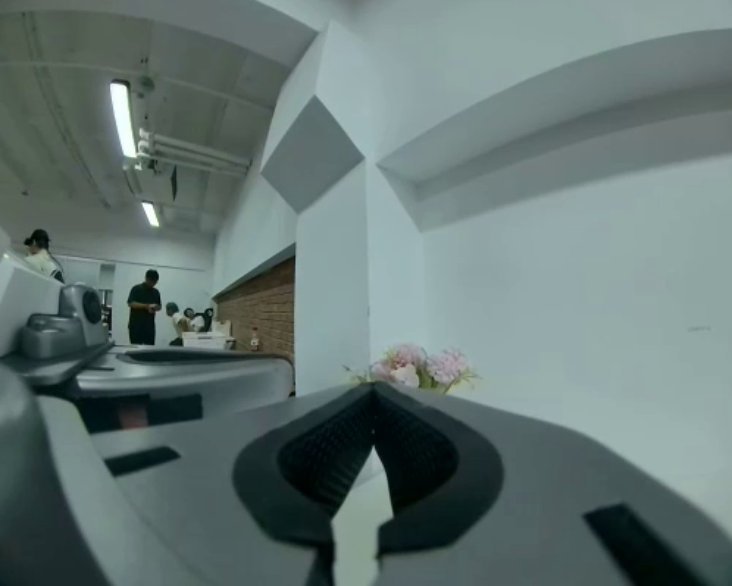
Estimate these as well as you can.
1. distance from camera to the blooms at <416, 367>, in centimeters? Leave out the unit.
31.1
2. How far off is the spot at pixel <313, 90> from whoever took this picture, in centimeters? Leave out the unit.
40.2
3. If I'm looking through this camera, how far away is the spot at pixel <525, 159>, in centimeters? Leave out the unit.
36.1
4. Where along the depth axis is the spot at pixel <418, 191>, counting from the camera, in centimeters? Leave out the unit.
58.1
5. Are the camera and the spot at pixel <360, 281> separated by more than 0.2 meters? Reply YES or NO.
YES.
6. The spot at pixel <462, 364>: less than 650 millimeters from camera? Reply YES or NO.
YES.
